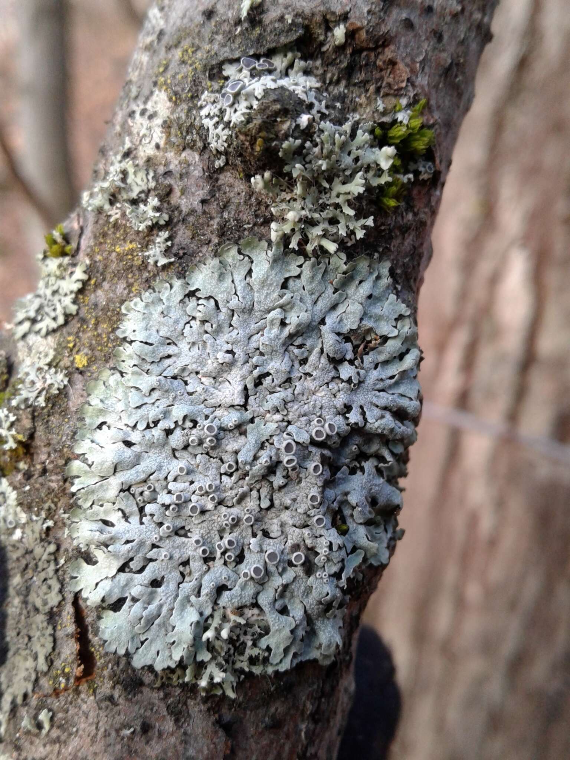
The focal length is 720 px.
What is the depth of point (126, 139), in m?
0.084
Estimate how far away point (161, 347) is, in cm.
7.8
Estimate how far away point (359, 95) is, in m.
0.079
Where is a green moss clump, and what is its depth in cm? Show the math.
Location: (406, 151)
Opposite edges: (387, 210), (422, 99)
Size in pixels = √((422 - 387)² + (210 - 99)²) = 116 px
Physical size ≈ 1.3 cm
Depth = focal length · physical size / size in pixels = 720 · 1.3 / 116 = 8.1 cm
